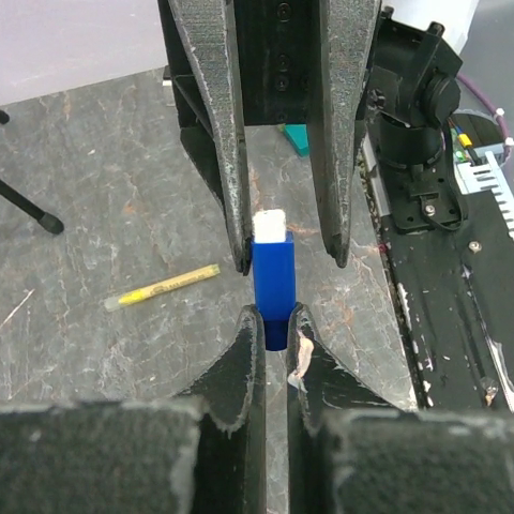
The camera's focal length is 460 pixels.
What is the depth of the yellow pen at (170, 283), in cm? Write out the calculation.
True span ≈ 12.1 cm
Edges: (104, 306), (218, 267)
Span in pixels = √((218 − 104)² + (306 − 267)²) = 120 px
Depth = focal length × true span / span in pixels = 460 × 12.1 / 120 = 46.4 cm
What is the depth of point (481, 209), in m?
0.44
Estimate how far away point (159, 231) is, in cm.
50.7
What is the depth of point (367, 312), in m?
0.41
